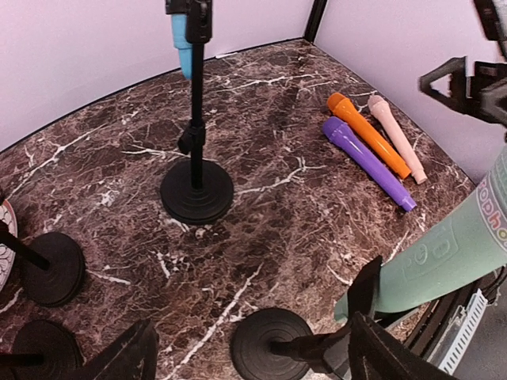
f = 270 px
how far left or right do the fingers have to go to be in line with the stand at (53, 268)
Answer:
I'd say 271 mm to the left.
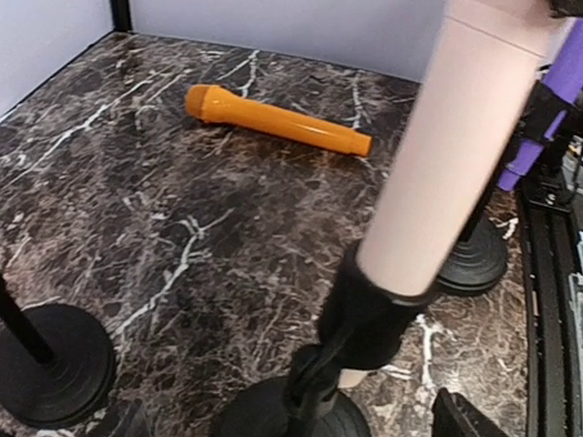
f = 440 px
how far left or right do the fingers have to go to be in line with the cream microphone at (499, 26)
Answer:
I'd say 57 mm to the right.
